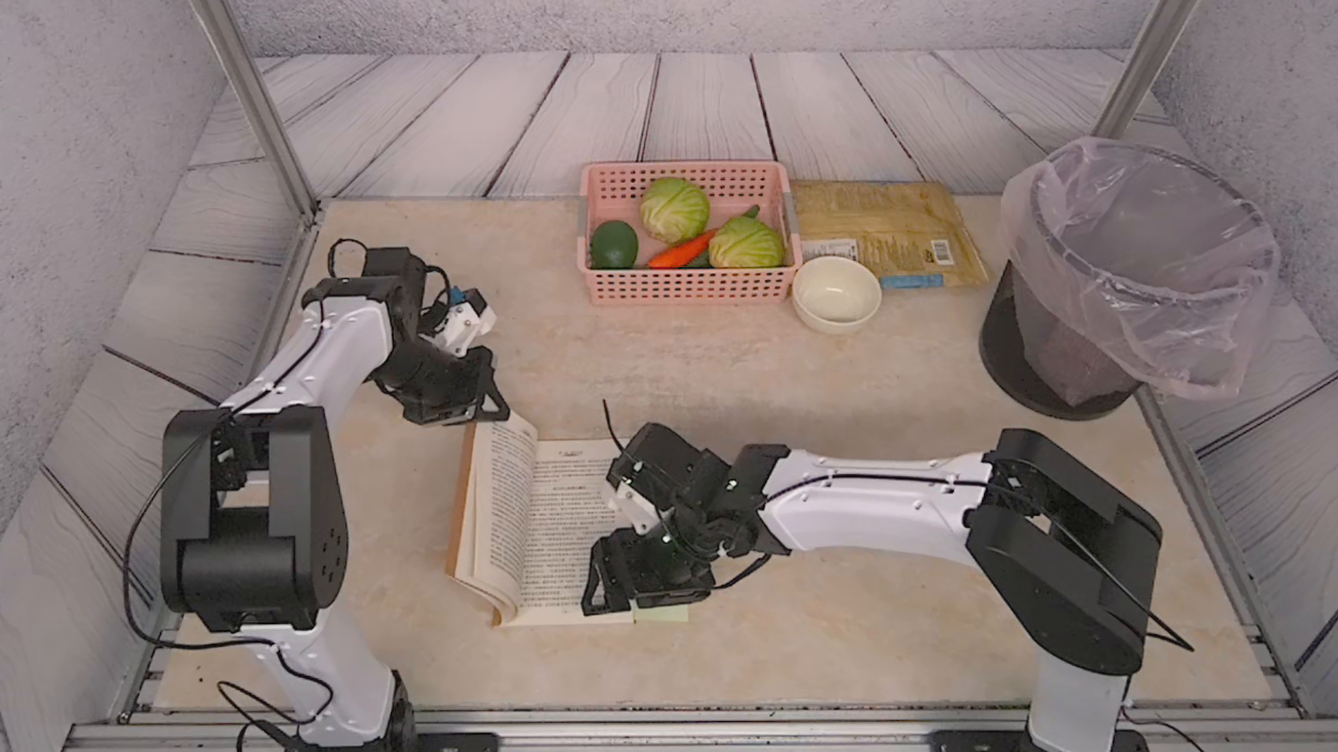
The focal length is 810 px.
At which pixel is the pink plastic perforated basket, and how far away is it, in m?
(607, 192), 1.210 m
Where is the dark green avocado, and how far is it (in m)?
(614, 245), 1.125 m
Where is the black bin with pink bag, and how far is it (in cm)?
(1132, 265), 93.6 cm
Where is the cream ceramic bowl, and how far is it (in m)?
(832, 294), 1.082 m
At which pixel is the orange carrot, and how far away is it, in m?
(675, 256), 1.141 m
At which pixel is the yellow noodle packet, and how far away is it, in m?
(915, 235), 1.163 m
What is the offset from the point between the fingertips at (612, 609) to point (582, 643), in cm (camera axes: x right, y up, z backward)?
-3.1, -4.0, -1.4
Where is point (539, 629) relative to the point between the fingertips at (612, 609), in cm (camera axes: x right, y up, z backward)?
-7.7, -3.0, -2.4
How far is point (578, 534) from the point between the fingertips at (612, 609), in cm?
9.7
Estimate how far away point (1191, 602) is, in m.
0.860
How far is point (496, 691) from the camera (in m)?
0.799
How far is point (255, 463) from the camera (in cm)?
52.1
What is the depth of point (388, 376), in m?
0.762
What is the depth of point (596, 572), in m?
0.779
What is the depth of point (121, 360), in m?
0.842
